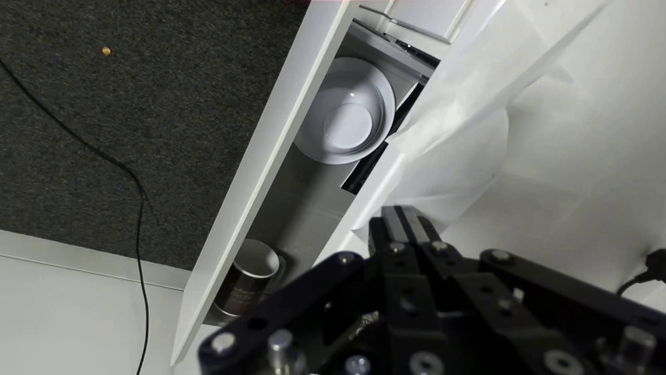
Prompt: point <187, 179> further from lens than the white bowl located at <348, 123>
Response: yes

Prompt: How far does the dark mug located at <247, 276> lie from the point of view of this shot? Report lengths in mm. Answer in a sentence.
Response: From where the picture was taken, the dark mug located at <247, 276> is about 562 millimeters away.

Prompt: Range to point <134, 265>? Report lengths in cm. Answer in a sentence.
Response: The depth of point <134, 265> is 145.3 centimeters.

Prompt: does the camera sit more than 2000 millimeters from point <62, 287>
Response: no

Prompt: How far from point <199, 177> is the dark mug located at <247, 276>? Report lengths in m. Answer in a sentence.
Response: The distance of the dark mug located at <247, 276> from point <199, 177> is about 0.856 meters.

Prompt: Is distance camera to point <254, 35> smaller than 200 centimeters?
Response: yes

